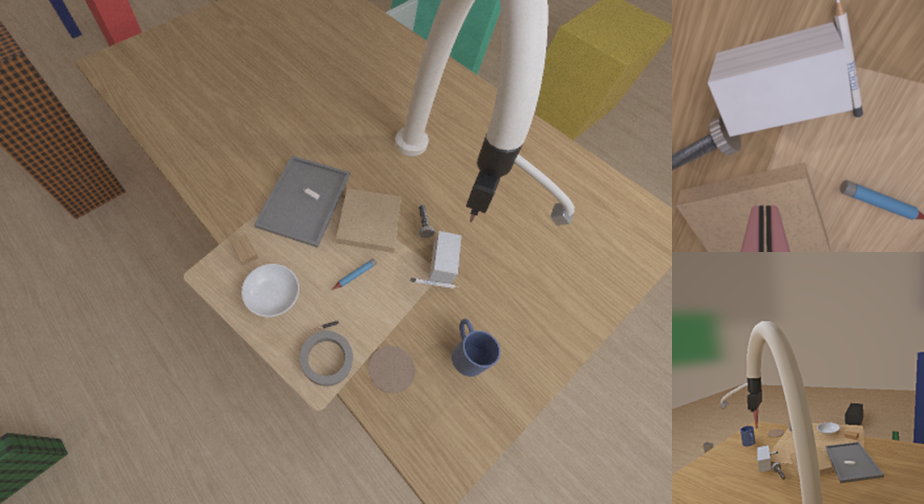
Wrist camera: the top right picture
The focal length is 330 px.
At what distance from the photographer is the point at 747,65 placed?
249mm

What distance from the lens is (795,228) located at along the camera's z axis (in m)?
0.386

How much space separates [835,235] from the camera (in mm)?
439

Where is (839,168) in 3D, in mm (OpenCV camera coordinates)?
(45, 47, 372)

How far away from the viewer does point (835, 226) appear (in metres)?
0.429

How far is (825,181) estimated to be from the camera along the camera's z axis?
0.382m

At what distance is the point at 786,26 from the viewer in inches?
11.03

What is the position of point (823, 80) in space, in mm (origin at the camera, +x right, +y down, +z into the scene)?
(18, -32, 247)

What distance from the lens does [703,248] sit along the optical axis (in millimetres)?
443

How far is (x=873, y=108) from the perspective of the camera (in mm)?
330

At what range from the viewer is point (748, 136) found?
340mm
